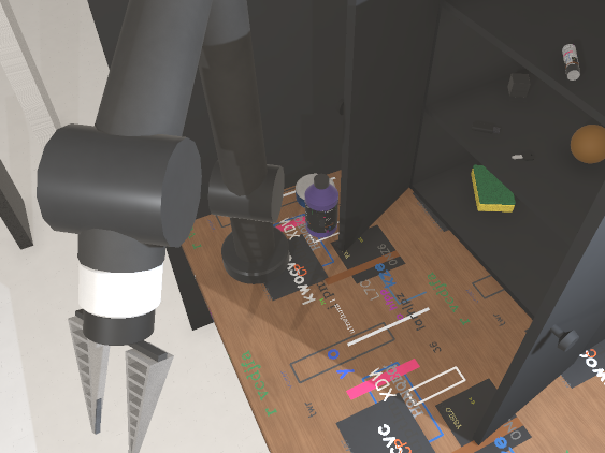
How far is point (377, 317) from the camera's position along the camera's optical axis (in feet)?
3.536

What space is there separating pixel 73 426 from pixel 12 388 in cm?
27.0

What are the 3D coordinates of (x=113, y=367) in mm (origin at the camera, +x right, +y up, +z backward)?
(-637, -477, -2025)

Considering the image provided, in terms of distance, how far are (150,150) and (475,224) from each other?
85.5cm

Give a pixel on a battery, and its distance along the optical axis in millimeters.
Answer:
[571, 62], 796 millimeters

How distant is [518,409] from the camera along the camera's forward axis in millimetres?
939

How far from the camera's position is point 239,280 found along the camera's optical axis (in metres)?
1.132

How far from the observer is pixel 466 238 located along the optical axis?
1.176 metres

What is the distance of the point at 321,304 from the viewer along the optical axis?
1.099 metres

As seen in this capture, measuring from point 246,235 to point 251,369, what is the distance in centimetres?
23.4

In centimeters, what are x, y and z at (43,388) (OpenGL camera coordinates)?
(-85.0, -53.1, -198.5)

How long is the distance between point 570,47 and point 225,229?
0.726 m

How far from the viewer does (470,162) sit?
1.321 metres

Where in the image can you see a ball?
(591, 144)

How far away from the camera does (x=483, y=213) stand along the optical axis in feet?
4.004

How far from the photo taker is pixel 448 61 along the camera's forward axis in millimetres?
1058
